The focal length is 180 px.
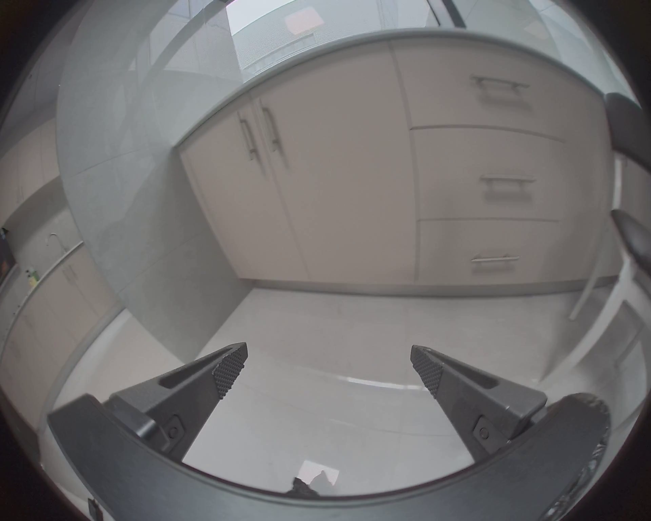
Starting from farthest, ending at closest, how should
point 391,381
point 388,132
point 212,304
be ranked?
point 212,304, point 391,381, point 388,132

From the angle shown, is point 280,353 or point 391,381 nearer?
point 391,381

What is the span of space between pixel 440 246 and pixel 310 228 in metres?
0.39

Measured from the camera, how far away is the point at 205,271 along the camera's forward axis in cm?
66.4

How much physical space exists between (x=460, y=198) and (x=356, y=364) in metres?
0.53

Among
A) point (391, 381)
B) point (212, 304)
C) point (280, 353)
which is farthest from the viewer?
point (212, 304)

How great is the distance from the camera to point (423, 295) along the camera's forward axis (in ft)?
2.04

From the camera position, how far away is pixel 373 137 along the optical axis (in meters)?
0.34

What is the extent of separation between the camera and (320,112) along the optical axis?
33.6 cm

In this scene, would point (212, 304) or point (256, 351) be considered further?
point (212, 304)

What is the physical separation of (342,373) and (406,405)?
195 mm

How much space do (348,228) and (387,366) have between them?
0.41 m

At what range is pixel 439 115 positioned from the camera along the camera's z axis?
0.862 ft

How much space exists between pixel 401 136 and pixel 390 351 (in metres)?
0.57

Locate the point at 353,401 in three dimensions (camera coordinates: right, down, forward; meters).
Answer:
(0.073, 0.365, 0.379)

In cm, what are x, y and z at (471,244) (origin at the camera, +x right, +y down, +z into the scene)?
(40.4, -4.6, 39.7)

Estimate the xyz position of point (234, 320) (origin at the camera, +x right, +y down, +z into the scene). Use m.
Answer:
(-0.431, 0.278, 0.745)

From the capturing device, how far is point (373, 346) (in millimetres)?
507

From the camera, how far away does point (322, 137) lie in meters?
0.37

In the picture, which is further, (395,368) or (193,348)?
(193,348)

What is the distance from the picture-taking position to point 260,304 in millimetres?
807

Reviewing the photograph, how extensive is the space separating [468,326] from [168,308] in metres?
1.05

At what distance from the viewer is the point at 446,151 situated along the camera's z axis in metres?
0.30
